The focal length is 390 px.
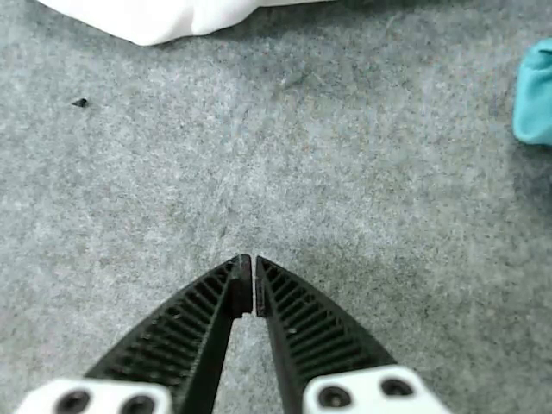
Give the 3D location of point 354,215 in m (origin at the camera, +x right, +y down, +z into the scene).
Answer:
(0.032, 0.005, 0.140)

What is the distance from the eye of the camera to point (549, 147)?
0.429 ft

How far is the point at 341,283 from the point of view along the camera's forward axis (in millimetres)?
137

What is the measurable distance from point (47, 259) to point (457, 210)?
158 millimetres

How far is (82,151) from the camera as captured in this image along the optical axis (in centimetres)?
16.7

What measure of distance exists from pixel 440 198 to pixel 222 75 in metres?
0.096

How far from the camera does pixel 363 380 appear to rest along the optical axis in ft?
0.234

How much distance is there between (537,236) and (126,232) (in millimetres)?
146

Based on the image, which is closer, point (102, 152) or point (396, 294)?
point (396, 294)

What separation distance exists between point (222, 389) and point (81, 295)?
67mm

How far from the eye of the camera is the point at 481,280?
0.128m

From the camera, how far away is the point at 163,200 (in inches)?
6.12

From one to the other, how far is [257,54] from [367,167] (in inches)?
2.53

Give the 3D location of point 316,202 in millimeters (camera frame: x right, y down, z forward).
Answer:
(19, 0, 143)

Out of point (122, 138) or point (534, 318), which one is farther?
point (122, 138)

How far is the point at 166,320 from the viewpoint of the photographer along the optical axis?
0.306 ft

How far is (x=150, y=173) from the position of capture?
15.9 cm

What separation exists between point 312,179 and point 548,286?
8.3 centimetres

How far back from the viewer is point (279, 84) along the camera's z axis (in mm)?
154

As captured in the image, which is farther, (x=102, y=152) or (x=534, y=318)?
(x=102, y=152)

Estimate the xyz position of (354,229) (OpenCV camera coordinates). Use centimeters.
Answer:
(3.1, 1.0, 13.9)
